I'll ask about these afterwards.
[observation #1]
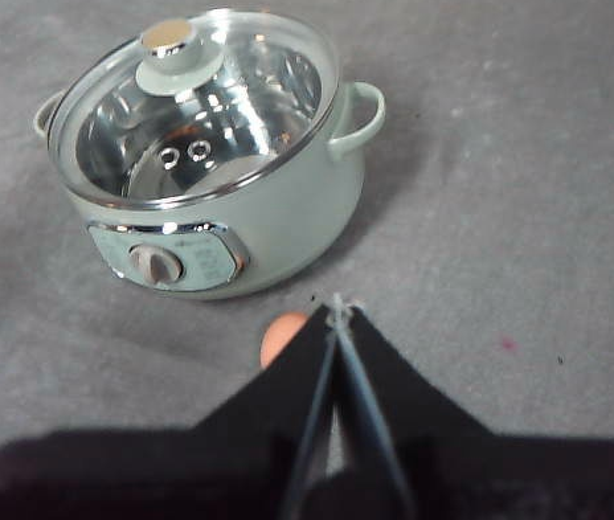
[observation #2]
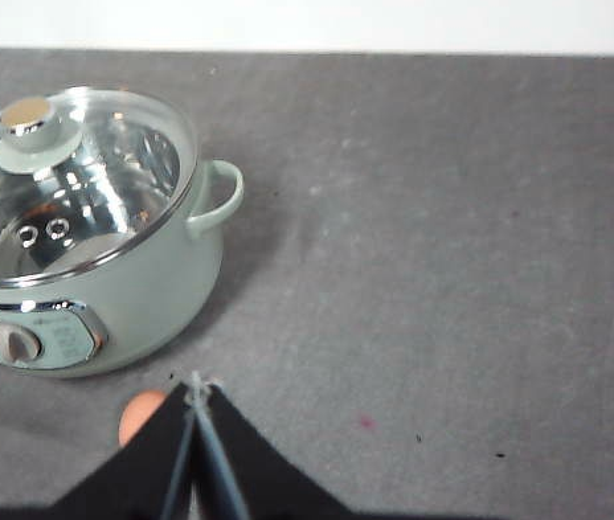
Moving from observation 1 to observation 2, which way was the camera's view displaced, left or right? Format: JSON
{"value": "right"}

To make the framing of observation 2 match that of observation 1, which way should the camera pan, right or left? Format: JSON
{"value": "left"}

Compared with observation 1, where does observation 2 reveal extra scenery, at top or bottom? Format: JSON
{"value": "top"}

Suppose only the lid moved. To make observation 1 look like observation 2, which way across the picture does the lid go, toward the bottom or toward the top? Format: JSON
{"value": "toward the bottom"}

